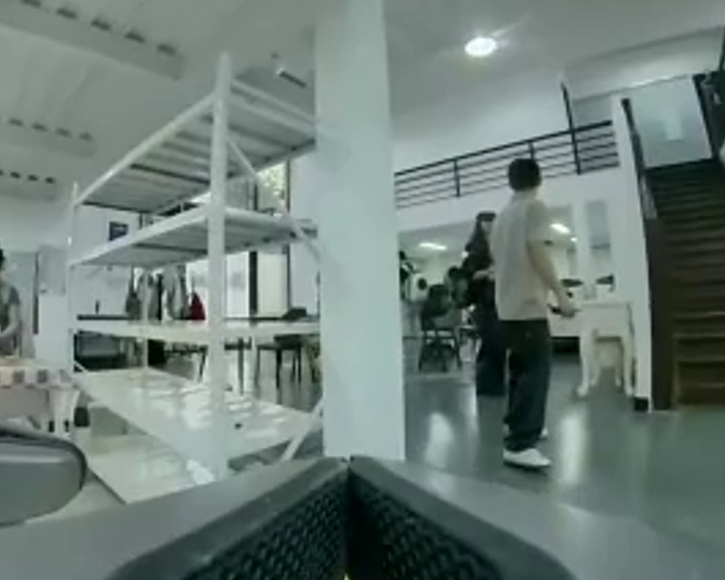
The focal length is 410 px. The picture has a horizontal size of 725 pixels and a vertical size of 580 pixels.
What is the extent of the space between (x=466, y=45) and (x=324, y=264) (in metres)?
6.386

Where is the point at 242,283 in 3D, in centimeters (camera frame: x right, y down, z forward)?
(-235.7, -11.7, 793.4)

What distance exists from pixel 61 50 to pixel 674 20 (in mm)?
7816

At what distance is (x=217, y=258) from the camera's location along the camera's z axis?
4.310 feet

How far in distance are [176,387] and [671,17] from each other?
26.273ft

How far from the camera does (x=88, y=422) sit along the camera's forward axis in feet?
9.326

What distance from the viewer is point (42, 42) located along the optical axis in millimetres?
1907

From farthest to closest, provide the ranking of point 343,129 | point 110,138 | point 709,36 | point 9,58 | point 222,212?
point 709,36 → point 110,138 → point 9,58 → point 343,129 → point 222,212

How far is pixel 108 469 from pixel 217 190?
1989mm

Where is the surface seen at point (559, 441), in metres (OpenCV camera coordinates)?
(1.130, 0.884, 2.227)

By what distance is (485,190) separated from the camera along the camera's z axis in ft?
24.476

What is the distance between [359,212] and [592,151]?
6559 millimetres

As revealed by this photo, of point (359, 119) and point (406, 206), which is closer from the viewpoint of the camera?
point (359, 119)

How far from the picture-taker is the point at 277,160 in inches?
80.71

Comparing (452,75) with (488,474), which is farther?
(452,75)

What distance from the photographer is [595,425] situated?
2.410 m

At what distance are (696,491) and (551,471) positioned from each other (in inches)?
26.07

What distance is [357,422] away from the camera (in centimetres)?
154.0

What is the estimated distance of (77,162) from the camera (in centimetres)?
426.6

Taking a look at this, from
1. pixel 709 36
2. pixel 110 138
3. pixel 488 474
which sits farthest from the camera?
pixel 709 36

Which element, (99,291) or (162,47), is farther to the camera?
(99,291)

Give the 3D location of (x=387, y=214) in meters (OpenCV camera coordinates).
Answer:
(0.101, -0.304, 1.657)

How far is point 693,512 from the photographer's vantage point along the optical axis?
1.249 meters
